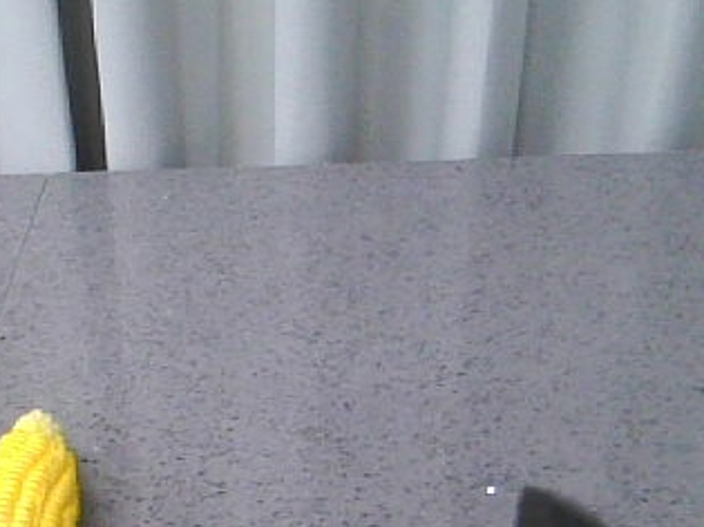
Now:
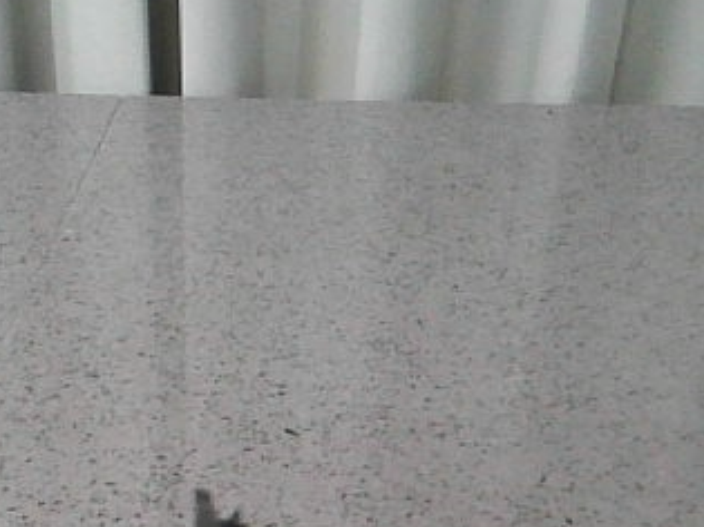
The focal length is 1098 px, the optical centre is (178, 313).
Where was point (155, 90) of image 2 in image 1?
[80, 166]
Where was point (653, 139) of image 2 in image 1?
[556, 192]
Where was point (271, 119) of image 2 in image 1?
[194, 191]
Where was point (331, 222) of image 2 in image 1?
[258, 301]
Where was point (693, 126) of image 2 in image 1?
[593, 175]
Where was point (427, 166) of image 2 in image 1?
[346, 234]
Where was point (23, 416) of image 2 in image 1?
out of view
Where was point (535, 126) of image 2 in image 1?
[445, 184]
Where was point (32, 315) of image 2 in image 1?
out of view
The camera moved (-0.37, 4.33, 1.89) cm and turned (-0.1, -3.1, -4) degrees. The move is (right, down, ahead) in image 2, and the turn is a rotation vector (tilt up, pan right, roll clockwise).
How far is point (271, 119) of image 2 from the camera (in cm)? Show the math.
Same point in image 1: (194, 191)
Lens distortion: small
With the camera's turn undone = (194, 191) rotated by (0.1, 3.1, 4) degrees = (262, 192)
Shift in y = 192 - 119 = 73 px
Pixels from centre = 192 - 313 = -121 px
Depth = (focal length × move down - pixels from centre × move ahead) / shift = (1098 × 4.33 - (-121) × 1.89) / 73 = (4754.34 - (-228.69)) / 73 = 4983.03 / 73 = 68.3 cm
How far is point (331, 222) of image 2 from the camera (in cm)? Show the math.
Same point in image 1: (258, 301)
Lens distortion: small
With the camera's turn undone = (258, 301) rotated by (0.1, 3.1, 4) degrees = (319, 307)
Shift in y = 307 - 222 = 85 px
Pixels from centre = 307 - 313 = -6 px
Depth = (focal length × move down - pixels from centre × move ahead) / shift = (1098 × 4.33 - (-6) × 1.89) / 85 = (4754.34 - (-11.34)) / 85 = 4765.68 / 85 = 56.1 cm
